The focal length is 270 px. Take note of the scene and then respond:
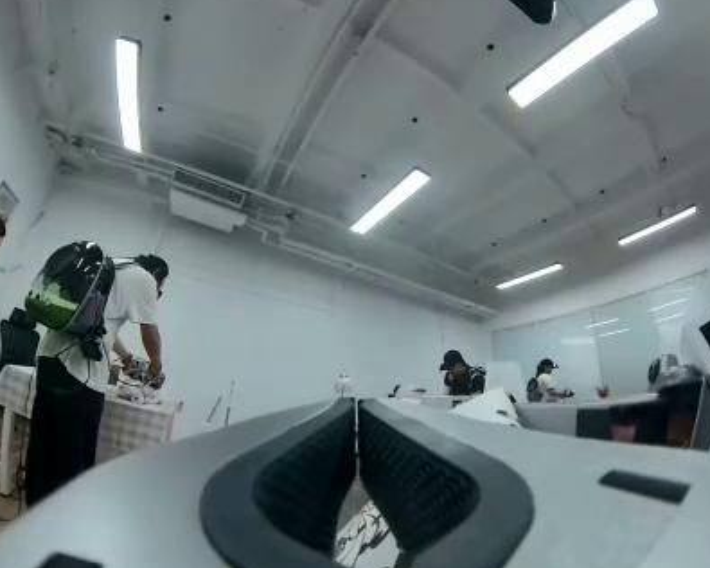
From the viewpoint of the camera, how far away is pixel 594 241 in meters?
4.150

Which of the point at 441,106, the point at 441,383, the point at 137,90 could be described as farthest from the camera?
the point at 441,383

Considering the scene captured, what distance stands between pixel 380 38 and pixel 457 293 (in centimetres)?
493.4

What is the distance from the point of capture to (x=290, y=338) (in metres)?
3.729

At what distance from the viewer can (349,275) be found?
178.55 inches

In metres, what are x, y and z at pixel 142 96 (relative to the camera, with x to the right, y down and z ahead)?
(-2.213, -1.922, 2.008)

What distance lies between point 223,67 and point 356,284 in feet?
11.619

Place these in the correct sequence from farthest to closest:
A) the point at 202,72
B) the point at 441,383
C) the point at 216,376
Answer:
the point at 441,383
the point at 216,376
the point at 202,72

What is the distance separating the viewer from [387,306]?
15.680 feet

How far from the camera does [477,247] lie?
4993 mm

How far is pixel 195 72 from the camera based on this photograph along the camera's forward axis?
1908 mm

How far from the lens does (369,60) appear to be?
1.985 metres

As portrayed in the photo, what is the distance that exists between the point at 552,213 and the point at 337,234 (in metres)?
3.631

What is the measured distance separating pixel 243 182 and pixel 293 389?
2943 mm

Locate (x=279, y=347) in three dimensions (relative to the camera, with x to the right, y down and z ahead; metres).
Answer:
(-1.036, 0.884, 3.621)

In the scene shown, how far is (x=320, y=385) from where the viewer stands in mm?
3763

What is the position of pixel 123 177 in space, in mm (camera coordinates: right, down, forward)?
(-3172, -1423, 2867)

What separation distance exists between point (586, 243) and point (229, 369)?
645.2 centimetres

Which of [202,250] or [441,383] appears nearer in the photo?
[202,250]

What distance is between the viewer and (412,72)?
2077mm

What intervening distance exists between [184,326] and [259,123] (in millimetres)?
2561

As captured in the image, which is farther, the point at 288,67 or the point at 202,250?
the point at 202,250

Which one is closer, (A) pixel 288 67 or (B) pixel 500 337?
(A) pixel 288 67
